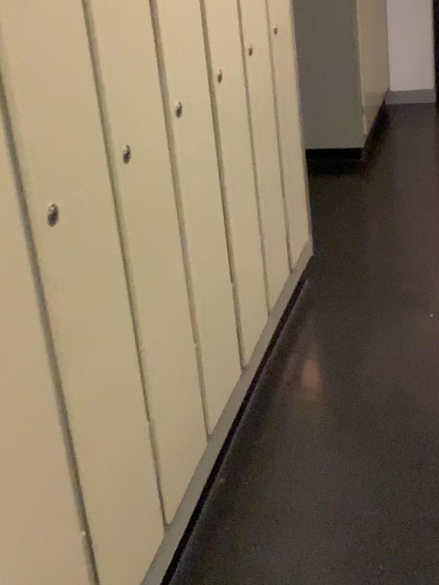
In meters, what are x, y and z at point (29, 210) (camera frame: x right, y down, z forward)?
(-0.28, -0.12, 1.36)

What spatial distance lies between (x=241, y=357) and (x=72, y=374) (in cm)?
105

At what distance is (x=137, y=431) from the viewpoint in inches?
70.6

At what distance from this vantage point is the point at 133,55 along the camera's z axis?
5.63 feet

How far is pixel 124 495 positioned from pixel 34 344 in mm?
474

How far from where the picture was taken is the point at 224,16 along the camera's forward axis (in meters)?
2.27

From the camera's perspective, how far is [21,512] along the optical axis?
1.36 m

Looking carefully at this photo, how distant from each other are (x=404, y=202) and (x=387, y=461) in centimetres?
187

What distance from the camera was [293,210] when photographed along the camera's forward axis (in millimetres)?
3059

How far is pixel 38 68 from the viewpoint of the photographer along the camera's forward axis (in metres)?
1.36

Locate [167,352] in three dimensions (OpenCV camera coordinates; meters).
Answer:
(-0.11, 0.12, 1.95)

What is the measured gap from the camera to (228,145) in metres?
2.34

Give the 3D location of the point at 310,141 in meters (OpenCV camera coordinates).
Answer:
(0.46, -0.76, 4.63)

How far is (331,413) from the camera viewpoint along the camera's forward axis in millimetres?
2593

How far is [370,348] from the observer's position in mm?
2883
